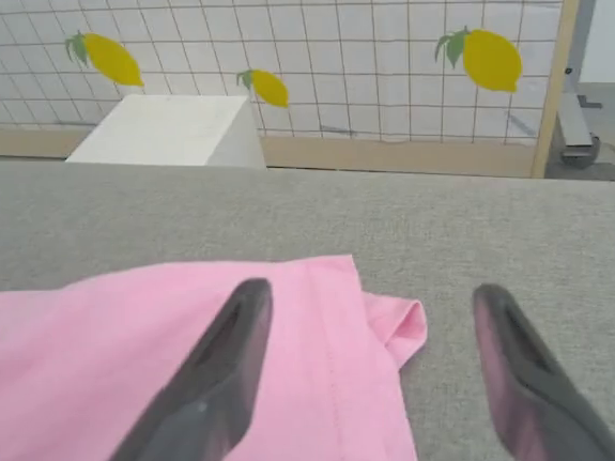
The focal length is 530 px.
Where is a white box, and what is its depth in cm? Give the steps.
Position in the image: (170, 132)
Edges: (94, 128), (257, 132)
Span in pixels = sqrt((257 - 94)^2 + (132 - 128)^2) = 163 px
Actual span ≈ 25.3 cm
Depth = focal length * actual span / span in pixels = 530 * 25.3 / 163 = 82.3 cm
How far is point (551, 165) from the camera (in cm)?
84.6
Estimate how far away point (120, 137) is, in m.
0.800
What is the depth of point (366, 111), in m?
0.825
